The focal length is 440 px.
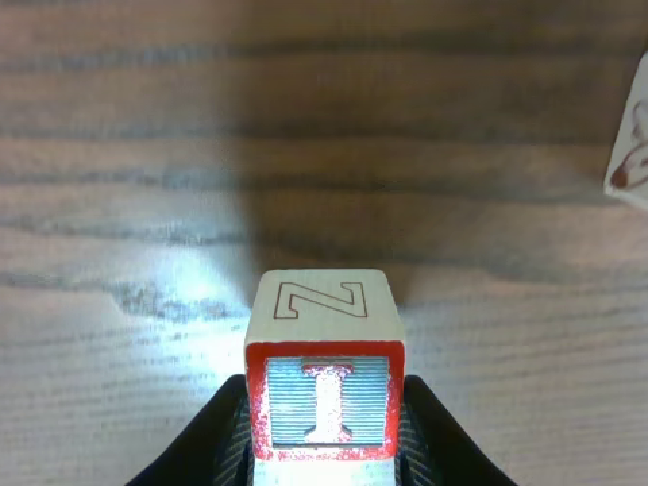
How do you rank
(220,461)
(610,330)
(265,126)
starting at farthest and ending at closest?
(610,330), (265,126), (220,461)

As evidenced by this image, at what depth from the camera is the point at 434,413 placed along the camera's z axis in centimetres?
7.4

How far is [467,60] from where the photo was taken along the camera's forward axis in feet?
0.29

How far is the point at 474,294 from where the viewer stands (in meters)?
0.11

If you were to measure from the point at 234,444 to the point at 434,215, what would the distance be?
6.4 centimetres

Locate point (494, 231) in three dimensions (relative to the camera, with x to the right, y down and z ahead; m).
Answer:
(0.040, -0.003, 0.103)

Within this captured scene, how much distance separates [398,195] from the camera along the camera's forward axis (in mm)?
99

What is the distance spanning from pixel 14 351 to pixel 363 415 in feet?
0.31

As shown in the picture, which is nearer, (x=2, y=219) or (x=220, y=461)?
(x=220, y=461)

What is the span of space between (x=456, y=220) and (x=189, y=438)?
71 mm

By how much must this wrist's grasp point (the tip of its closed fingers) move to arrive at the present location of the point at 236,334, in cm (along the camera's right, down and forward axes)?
(-2.1, -1.0, 1.7)

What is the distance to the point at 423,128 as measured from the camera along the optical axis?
0.09 m

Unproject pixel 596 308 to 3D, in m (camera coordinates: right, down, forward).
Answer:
(0.069, 0.017, 0.111)

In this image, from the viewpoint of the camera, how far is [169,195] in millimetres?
99

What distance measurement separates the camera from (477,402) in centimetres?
12.2

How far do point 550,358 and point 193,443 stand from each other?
0.313 feet

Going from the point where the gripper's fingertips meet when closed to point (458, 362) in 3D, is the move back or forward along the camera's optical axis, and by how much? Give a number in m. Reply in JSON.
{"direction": "forward", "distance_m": 0.022}

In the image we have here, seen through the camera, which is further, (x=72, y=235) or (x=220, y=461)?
(x=72, y=235)

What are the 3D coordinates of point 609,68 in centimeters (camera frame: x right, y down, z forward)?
(5.9, -3.6, 9.0)

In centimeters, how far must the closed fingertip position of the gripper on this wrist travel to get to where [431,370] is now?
3.8

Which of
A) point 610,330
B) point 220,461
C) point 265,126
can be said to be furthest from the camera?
point 610,330

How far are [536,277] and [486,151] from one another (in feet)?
0.11

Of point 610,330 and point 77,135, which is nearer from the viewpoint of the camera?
point 77,135

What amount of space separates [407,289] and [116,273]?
0.07 metres

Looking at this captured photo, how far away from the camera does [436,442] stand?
6.6cm

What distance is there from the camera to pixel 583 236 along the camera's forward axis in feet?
0.34

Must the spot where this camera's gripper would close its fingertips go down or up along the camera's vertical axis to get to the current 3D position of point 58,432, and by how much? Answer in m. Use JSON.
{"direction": "down", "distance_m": 0.021}
